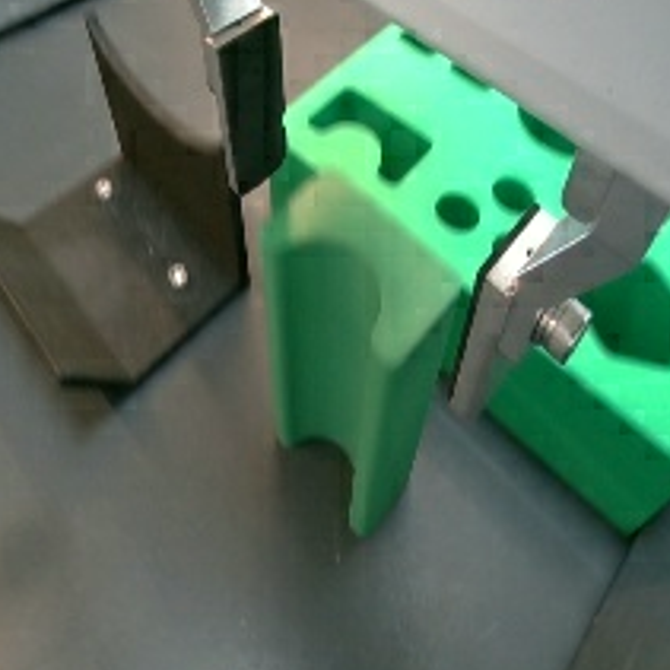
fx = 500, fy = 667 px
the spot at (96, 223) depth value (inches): 11.5
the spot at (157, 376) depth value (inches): 10.0
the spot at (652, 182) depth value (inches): 2.7
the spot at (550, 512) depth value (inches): 8.9
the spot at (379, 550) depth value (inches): 8.5
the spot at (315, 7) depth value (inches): 17.0
